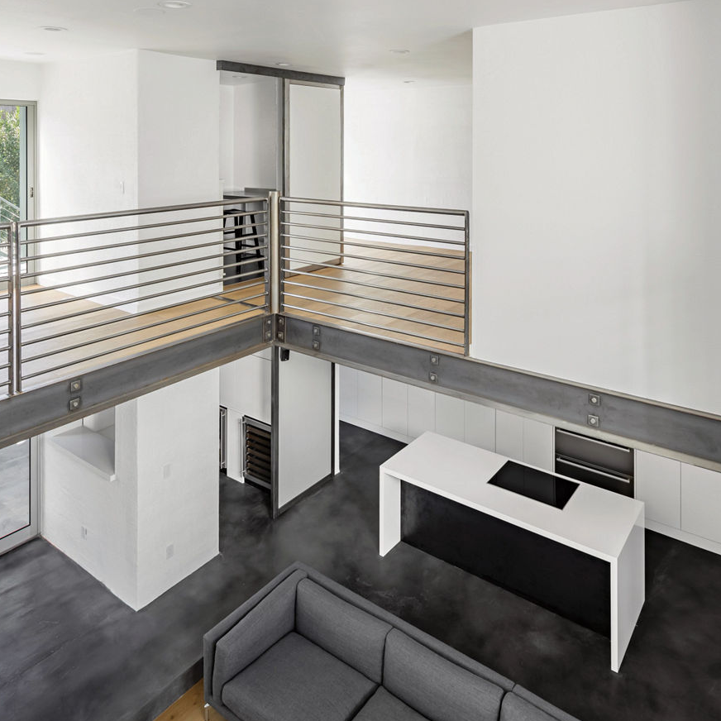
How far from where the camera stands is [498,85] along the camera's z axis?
3.97 m

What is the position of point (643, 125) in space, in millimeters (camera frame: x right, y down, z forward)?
(1464, -1216, 3520)

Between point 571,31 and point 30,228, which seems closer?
point 571,31

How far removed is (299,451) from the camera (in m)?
7.23

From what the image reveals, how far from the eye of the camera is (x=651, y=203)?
11.7ft

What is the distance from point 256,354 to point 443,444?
2.19m

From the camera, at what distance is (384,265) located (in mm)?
7389

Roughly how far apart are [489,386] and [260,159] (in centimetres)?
364

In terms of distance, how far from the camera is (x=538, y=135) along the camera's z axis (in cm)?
386

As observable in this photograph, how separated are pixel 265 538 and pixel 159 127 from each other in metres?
3.97

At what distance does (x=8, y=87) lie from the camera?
233 inches

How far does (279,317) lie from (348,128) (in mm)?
5071

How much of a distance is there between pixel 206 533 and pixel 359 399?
3.30 m

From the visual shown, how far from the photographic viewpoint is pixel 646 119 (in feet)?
11.5

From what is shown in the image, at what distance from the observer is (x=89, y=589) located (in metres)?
5.94

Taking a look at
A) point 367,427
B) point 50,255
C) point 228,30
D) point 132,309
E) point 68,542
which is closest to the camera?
point 50,255

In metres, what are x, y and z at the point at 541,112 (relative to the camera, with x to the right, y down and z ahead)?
(1.03, -1.41, 3.84)

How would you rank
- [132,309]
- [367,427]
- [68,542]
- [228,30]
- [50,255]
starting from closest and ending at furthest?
1. [50,255]
2. [228,30]
3. [132,309]
4. [68,542]
5. [367,427]

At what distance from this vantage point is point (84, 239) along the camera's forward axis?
578 cm

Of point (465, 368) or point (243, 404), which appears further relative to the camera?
point (243, 404)

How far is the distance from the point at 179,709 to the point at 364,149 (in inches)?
280

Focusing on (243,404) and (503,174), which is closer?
(503,174)

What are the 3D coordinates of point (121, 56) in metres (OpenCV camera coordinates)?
(-1.85, -2.35, 5.15)
